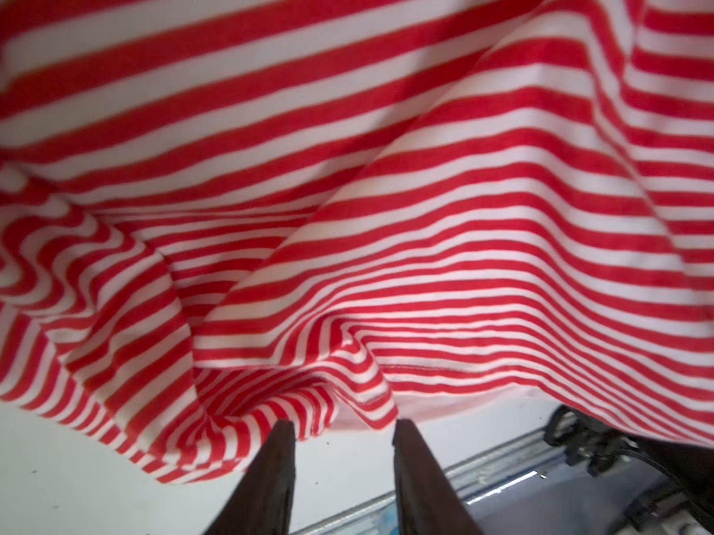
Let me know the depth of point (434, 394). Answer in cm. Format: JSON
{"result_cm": 17.9}
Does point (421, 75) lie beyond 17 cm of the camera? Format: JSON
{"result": false}
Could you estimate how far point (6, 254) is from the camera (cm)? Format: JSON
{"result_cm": 7.3}
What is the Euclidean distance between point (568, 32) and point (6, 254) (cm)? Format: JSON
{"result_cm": 15.2}
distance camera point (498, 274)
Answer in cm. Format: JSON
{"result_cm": 13.0}
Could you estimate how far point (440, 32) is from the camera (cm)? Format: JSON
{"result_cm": 8.3}
